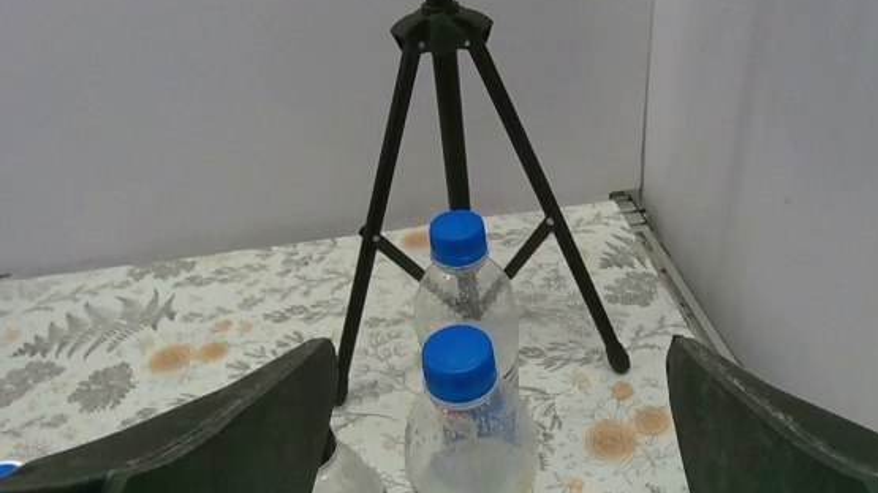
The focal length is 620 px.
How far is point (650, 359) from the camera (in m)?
0.567
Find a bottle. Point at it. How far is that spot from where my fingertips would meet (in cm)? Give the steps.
Where the fingertips would meet: at (501, 354), depth ≈ 14.9 cm
Bottle: at (472, 436), depth ≈ 26.5 cm
Ahead = object depth − fingertip depth = 26.5 − 14.9 = 11.6 cm
Right of the fingertips ≈ -1.3 cm
Down from the fingertips ≈ 5.0 cm
Straight-line distance = √(ahead² + right² + down²) = √(11.6² + (-1.3)² + 5.0²) = 12.7 cm
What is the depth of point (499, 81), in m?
0.438
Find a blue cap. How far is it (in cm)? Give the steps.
Pixel: (459, 357)
Edge pixels: (454, 325), (463, 404)
Size in the image = √((463 − 454)² + (404 − 325)²) = 80 px
Physical size ≈ 3.3 cm
Distance = focal length × physical size / size in the image = 620 × 3.3 / 80 = 25.6 cm
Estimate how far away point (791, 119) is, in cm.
46.5
